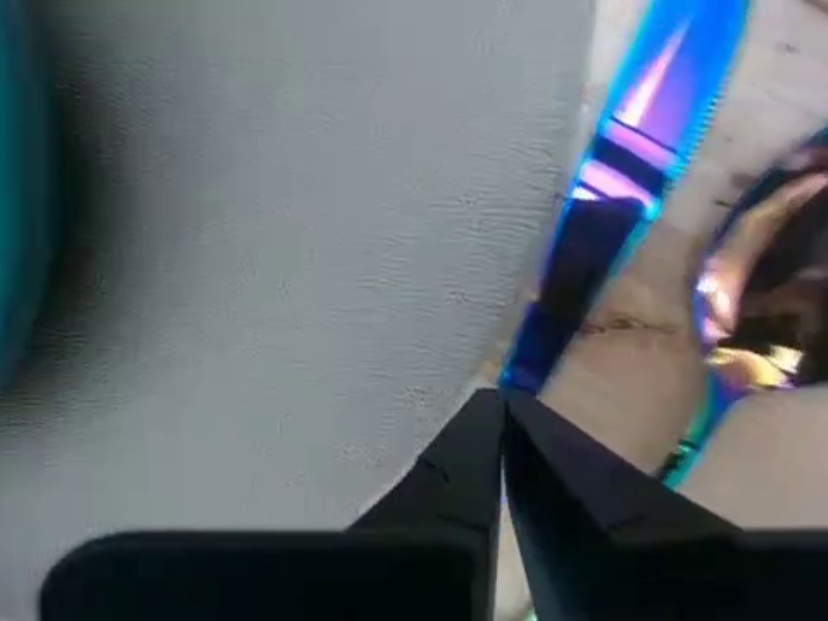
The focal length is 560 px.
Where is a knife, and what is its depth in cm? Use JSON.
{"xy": [670, 83], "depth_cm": 11.8}
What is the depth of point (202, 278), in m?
0.15
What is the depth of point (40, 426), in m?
0.17
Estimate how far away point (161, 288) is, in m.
0.15
